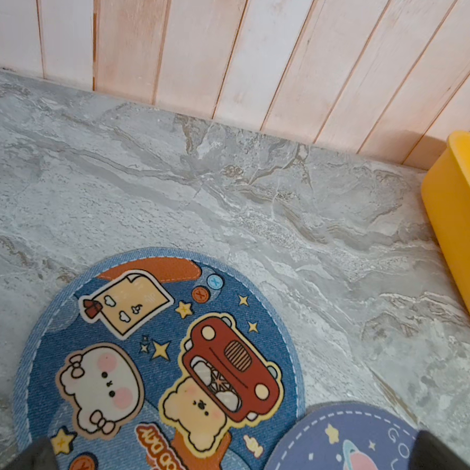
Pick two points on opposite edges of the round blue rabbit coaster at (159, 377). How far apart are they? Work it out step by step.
Actual size ≈ 15.9 cm
Edges: (27, 342), (266, 458)
Apparent size = √((266 − 27)² + (458 − 342)²) = 266 px
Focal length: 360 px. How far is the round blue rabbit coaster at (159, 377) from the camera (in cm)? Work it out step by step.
Depth = focal length × actual size ÷ apparent size = 360 × 15.9 ÷ 266 = 21.5 cm
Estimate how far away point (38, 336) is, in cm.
21.8
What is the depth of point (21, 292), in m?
0.229
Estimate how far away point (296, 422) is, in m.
0.236
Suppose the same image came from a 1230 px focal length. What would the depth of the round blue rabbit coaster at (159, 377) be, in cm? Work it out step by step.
Depth = focal length × actual size ÷ apparent size = 1230 × 15.9 ÷ 266 = 73.5 cm
